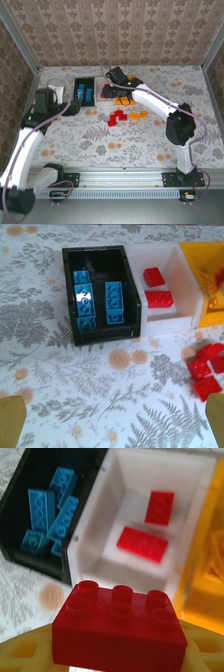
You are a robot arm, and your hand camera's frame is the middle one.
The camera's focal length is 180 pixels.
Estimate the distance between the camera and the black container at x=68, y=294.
Approx. 29.8 cm.
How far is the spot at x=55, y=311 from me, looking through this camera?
Approx. 37.1 cm.
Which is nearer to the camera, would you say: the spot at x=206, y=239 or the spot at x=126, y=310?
The spot at x=126, y=310.
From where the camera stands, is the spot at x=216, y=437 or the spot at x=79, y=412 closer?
The spot at x=216, y=437.
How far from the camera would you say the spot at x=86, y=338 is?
Approx. 31.4 cm.
